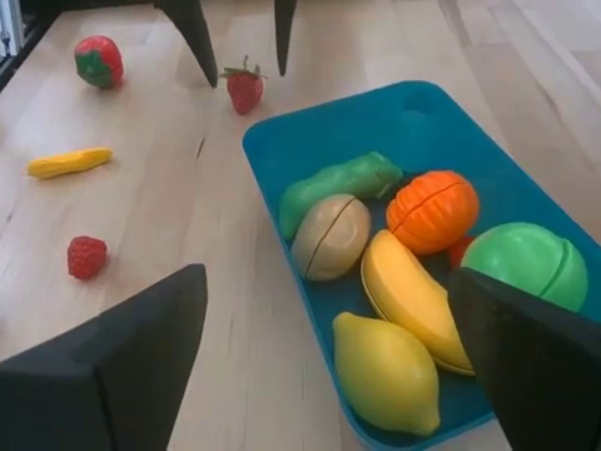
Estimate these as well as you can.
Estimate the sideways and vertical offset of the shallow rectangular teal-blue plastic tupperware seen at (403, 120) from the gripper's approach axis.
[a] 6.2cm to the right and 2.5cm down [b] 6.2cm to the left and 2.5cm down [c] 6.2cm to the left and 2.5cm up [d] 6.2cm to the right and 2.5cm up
d

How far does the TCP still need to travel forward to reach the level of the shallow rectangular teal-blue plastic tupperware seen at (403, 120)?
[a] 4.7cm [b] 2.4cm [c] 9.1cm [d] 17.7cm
d

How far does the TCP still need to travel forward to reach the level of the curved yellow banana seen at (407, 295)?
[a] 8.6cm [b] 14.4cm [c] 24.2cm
a

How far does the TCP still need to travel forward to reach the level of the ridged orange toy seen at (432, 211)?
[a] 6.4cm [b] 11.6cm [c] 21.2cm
b

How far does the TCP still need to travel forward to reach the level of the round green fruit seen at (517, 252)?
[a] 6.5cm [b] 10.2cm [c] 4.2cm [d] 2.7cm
a

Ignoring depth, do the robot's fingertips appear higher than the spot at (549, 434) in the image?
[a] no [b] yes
b

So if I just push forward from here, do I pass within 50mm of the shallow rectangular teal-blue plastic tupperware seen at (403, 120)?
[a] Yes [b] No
b

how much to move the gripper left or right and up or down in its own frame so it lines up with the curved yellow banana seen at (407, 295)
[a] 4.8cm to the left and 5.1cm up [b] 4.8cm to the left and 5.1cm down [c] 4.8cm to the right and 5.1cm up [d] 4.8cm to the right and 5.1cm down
d

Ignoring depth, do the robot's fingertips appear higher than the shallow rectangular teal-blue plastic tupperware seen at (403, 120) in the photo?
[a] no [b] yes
a

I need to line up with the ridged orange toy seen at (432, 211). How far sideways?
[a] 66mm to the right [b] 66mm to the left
a

